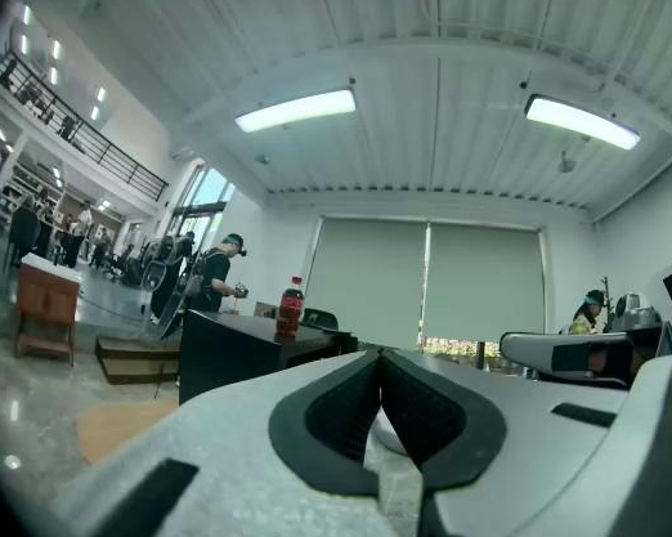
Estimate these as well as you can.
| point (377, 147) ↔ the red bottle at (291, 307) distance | 7 feet. |
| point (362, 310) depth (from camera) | 8 feet. |
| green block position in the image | Can't see any green block. |
